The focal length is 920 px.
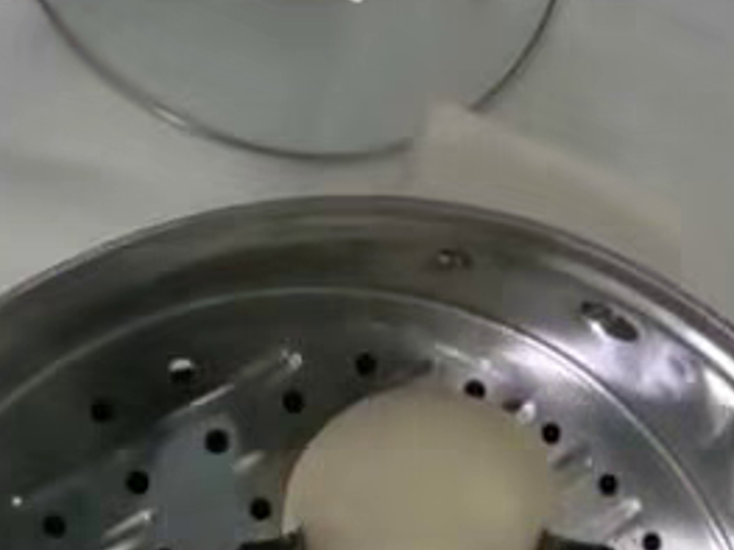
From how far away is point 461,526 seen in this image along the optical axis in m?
0.224

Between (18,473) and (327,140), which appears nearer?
(18,473)

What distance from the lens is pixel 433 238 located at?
0.238m

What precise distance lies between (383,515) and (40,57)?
0.964 feet

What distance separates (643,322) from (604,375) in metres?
0.025

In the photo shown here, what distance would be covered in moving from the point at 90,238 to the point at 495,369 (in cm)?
21.8

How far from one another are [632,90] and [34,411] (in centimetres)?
35.3

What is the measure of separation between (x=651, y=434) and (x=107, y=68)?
0.972 feet

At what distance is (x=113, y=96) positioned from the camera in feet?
1.392

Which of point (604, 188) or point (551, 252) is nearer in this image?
point (551, 252)

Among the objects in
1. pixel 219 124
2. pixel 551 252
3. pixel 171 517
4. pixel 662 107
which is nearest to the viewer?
pixel 551 252

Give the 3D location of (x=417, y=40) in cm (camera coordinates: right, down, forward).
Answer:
(2.5, -11.4, 45.6)

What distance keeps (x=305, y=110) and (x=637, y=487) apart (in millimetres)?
250

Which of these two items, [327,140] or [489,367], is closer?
[489,367]

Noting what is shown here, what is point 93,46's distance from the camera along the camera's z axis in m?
0.425

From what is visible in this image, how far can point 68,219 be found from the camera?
40.9 cm

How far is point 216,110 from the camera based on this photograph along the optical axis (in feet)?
1.413

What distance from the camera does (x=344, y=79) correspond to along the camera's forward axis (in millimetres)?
446

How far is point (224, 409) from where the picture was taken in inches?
10.17

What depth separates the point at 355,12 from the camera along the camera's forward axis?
17.91 inches

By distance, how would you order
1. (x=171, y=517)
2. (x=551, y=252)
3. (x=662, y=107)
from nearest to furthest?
(x=551, y=252) → (x=171, y=517) → (x=662, y=107)

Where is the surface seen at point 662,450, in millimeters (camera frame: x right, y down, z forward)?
(84, 50, 255)

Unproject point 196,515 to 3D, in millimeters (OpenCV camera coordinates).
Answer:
(-49, 70, 261)
